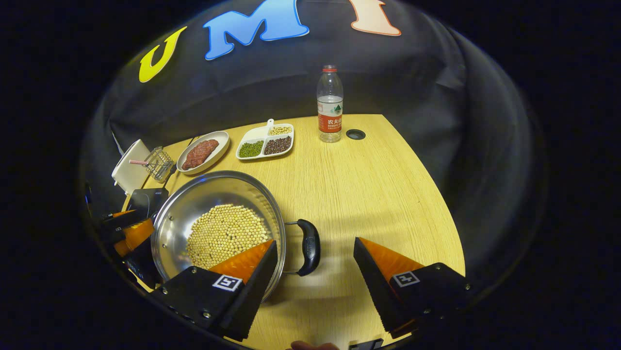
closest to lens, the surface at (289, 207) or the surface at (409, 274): surface at (409, 274)
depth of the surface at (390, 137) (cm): 39
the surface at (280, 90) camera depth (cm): 41
